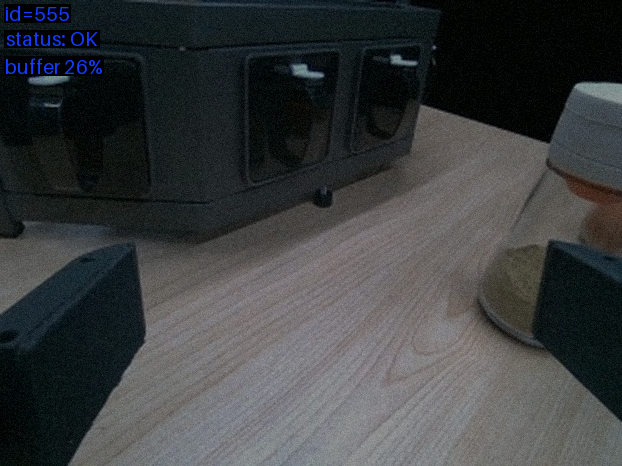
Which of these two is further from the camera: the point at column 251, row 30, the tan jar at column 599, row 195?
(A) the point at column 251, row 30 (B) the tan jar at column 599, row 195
(A) the point at column 251, row 30
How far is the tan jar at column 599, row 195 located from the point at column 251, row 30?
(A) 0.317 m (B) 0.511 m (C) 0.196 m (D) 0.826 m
(C) 0.196 m
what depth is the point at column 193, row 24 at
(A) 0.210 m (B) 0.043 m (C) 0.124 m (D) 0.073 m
(A) 0.210 m
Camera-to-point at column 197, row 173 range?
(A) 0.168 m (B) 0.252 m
(B) 0.252 m
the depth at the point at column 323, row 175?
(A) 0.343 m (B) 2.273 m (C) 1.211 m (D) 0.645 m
(A) 0.343 m
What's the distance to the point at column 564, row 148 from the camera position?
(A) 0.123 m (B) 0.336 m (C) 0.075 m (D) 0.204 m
(D) 0.204 m
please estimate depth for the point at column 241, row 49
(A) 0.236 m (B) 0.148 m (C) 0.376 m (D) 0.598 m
(A) 0.236 m
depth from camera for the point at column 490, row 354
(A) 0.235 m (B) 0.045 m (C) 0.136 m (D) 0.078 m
(A) 0.235 m
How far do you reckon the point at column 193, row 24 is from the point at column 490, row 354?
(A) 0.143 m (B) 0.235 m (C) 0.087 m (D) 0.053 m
(B) 0.235 m
